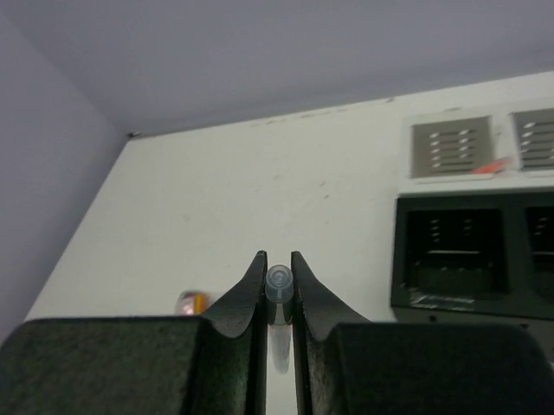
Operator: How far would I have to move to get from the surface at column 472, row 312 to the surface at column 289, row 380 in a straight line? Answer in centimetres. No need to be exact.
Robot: 23 cm
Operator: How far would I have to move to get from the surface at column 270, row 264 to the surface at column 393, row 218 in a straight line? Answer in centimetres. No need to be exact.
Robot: 19 cm
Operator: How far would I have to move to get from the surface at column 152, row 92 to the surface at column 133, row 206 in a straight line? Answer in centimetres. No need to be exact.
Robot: 26 cm
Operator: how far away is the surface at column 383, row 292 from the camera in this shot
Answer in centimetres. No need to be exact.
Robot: Estimated at 41 cm.
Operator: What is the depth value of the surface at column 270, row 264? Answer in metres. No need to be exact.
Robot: I'd say 0.50 m.
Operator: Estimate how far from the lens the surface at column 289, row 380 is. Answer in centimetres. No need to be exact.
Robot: I'd say 40 cm.
